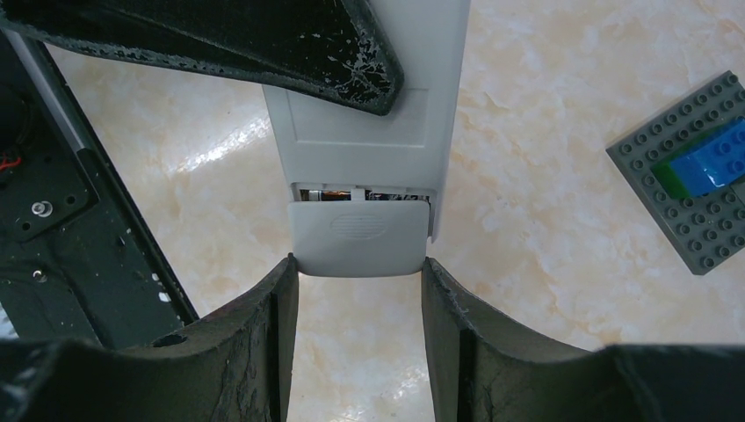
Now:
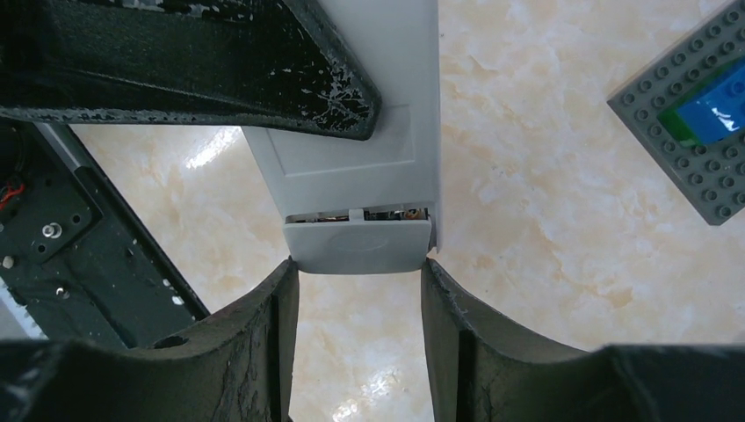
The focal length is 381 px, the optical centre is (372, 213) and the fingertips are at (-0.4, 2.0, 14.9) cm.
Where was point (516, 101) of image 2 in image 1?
[523, 139]
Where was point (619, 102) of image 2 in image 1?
[617, 151]
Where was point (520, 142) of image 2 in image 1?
[525, 177]
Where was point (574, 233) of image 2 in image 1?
[569, 269]
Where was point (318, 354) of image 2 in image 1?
[306, 368]
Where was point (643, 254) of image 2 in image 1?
[633, 296]
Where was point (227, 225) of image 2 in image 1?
[229, 224]
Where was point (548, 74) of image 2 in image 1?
[554, 118]
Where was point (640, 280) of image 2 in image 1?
[629, 321]
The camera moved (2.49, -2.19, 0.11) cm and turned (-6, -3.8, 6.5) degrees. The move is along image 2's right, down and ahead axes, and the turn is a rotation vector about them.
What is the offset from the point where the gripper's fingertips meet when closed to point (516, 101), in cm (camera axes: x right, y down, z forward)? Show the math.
In image 1: (523, 139)
Lens distortion: small
Corrected for the turn = (523, 139) rotated by (6, 3.8, -6.5) degrees = (546, 74)
Parallax in x = 546 - 516 = 30 px
Pixels from centre = 546 - 372 = 174 px
Depth = (focal length · move right - pixels from centre · move ahead) / parallax = (381 · 2.49 - 174 · 0.11) / 30 = (948.69 - 19.14) / 30 = 929.55 / 30 = 31.0 cm
Right of the camera = (x - centre x) · depth / focal length = (516 - 372) · 31.0 / 381 = 11.7 cm
Down from the camera = (y - centre y) · depth / focal length = (101 - 213) · 31.0 / 381 = -9.1 cm
Offset = (right, down, depth) - fingertips = (11.7, -9.1, 31.0) - (-0.4, 2.0, 14.9) = (12.1, -11.1, 16.1) cm
Between the fingers? no
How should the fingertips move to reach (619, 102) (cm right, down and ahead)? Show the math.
In image 1: (617, 151)
Lens distortion: small
Corrected for the turn = (617, 151) rotated by (6, 3.8, -6.5) degrees = (650, 74)
Parallax in x = 650 - 619 = 31 px
Pixels from centre = 650 - 372 = 278 px
Depth = (focal length · move right - pixels from centre · move ahead) / parallax = (381 · 2.49 - 278 · 0.11) / 31 = (948.69 - 30.58) / 31 = 918.11 / 31 = 29.6 cm
Right of the camera ≈ 19.5 cm
Down from the camera ≈ -8.8 cm
Offset = (right, down, depth) - fingertips = (19.5, -8.8, 29.6) - (-0.4, 2.0, 14.9) = (19.9, -10.8, 14.7) cm
Between the fingers? no
